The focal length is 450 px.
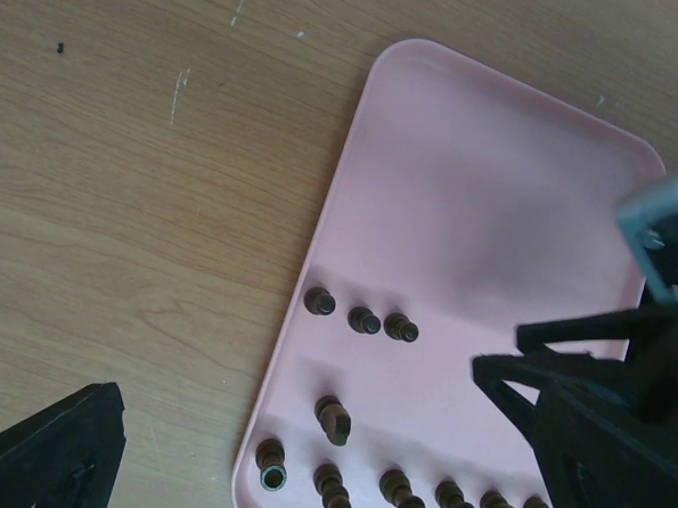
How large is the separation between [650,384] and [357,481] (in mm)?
175

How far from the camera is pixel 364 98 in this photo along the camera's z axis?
0.877 ft

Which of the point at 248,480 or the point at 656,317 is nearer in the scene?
the point at 656,317

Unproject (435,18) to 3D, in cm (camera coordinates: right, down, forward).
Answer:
(6.2, -15.2, 28.6)

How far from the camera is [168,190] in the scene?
0.816 feet

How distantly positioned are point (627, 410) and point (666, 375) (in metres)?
0.020

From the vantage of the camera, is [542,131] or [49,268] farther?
[542,131]

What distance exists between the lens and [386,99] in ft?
0.906

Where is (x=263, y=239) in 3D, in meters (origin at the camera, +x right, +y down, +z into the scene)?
(-0.044, -0.008, 0.260)

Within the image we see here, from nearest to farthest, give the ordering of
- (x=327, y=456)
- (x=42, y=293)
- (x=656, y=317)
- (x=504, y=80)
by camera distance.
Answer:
(x=656, y=317)
(x=42, y=293)
(x=327, y=456)
(x=504, y=80)

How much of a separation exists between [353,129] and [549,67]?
0.491 ft

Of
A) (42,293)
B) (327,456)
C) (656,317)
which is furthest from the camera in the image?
(327,456)

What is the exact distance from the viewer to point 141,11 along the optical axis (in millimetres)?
247

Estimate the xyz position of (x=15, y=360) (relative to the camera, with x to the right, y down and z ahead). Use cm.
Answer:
(-17.2, 5.7, 23.0)

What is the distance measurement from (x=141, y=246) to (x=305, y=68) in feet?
0.467

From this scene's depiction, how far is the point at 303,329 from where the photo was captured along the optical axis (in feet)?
0.859

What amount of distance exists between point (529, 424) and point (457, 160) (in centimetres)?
16.1

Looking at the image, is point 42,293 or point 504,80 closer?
point 42,293

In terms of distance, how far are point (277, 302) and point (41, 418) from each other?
189 millimetres

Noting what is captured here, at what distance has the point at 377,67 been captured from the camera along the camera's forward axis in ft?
0.881

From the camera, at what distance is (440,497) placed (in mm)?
273

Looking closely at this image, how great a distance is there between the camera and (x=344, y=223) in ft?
0.882

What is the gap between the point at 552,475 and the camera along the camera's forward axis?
90 millimetres
